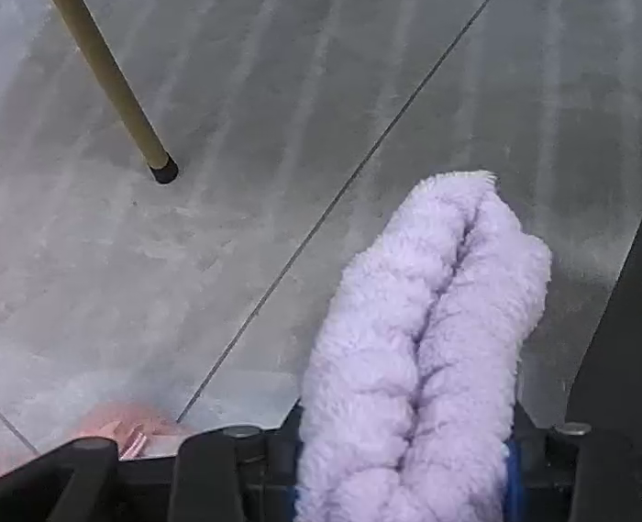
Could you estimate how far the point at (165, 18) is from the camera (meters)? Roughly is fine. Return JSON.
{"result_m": 0.72}
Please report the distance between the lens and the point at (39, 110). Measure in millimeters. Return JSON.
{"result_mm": 697}
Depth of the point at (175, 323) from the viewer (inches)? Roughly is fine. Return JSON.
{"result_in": 22}
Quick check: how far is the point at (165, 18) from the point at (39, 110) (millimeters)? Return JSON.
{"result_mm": 172}
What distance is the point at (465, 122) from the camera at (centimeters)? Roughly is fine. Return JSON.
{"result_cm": 59}
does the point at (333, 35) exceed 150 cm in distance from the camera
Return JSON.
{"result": false}
